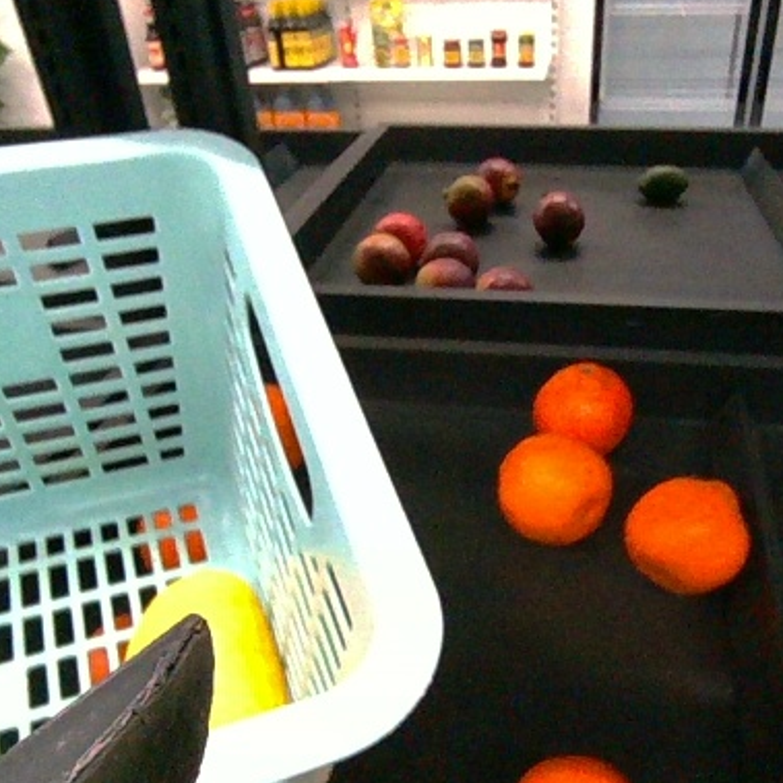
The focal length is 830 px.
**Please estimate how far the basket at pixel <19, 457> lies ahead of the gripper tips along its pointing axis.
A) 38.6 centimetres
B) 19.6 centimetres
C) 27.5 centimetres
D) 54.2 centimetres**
C

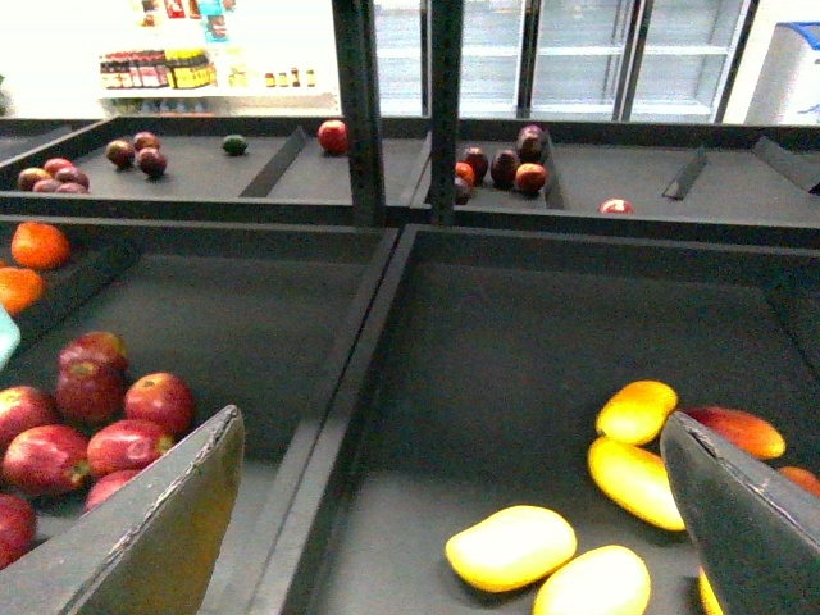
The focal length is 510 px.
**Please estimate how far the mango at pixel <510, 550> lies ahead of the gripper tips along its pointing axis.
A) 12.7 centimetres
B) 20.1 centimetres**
B

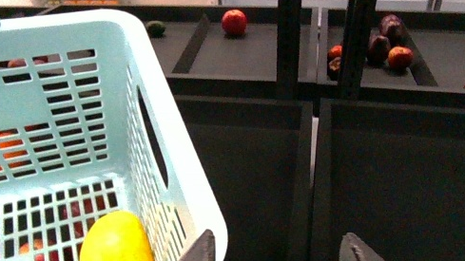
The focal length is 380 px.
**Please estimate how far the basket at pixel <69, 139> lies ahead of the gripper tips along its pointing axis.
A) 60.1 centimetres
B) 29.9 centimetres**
B

